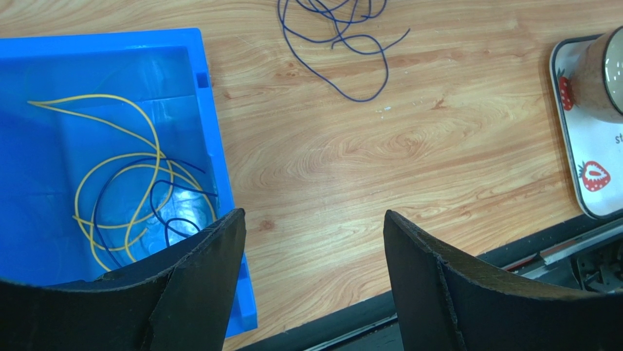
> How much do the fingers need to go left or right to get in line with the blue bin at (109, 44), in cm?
13.3 centimetres left.
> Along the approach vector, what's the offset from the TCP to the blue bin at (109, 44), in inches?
Approx. 4.4 inches.
